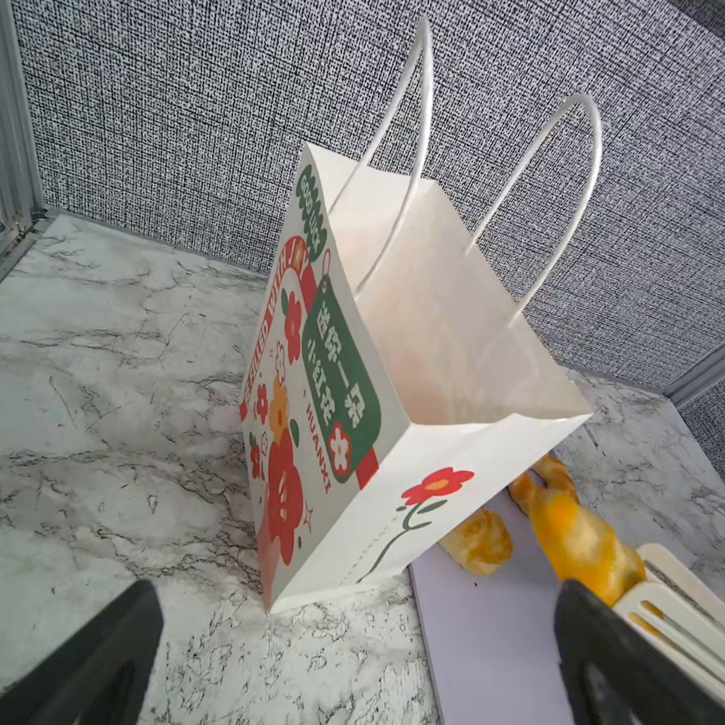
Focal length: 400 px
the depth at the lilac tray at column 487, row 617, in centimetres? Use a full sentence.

The depth at the lilac tray is 39.0 cm.

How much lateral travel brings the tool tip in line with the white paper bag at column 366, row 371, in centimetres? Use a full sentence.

Measured sideways from the fingers, the position of the white paper bag is 0.8 cm right.

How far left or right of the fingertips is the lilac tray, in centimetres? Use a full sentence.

The lateral move that lines the hand up with the lilac tray is 13.3 cm right.

